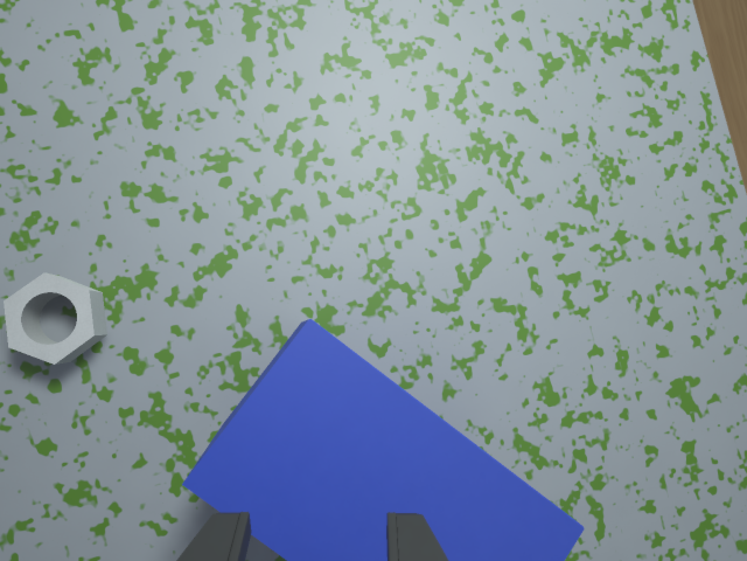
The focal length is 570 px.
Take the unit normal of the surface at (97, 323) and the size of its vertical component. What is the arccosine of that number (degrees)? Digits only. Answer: 88
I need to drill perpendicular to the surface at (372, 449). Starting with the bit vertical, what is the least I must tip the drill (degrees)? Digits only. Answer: 0
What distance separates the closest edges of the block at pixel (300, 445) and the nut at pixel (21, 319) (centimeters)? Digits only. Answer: 6
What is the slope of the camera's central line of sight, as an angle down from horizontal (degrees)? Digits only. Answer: 80
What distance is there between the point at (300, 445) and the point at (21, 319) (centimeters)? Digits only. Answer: 14
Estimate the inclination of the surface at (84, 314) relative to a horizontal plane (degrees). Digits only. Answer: 0
